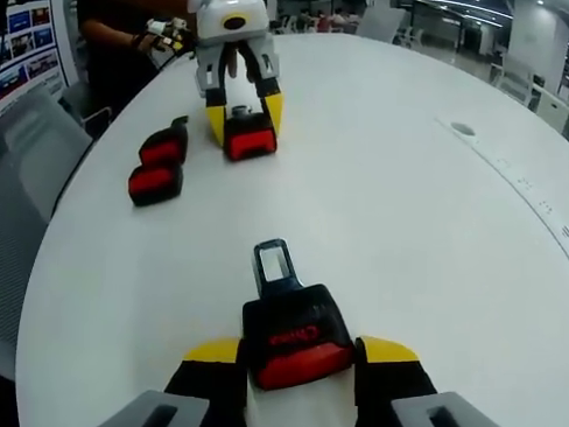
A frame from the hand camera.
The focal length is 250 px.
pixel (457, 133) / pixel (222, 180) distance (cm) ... 33.7
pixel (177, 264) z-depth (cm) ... 16.4
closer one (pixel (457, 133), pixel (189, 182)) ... pixel (189, 182)
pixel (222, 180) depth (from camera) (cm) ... 23.0
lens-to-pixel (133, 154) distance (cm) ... 30.2
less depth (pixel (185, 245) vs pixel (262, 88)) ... pixel (185, 245)
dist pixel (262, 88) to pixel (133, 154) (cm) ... 20.6
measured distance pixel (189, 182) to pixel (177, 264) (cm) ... 9.8
